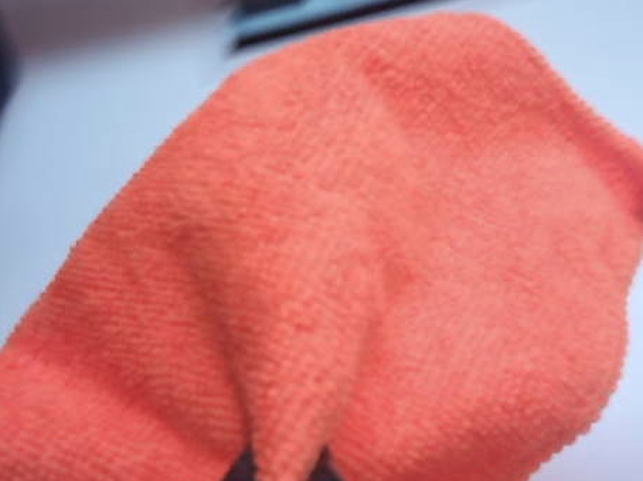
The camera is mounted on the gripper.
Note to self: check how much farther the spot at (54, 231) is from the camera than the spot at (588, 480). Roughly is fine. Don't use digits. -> ten centimetres
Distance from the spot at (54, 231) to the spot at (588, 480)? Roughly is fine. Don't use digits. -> twenty-five centimetres
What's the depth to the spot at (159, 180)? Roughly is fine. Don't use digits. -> eleven centimetres
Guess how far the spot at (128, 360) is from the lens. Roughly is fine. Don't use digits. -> eleven centimetres
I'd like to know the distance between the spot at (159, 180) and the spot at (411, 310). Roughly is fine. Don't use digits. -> five centimetres
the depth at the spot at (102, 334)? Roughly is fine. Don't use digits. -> twelve centimetres
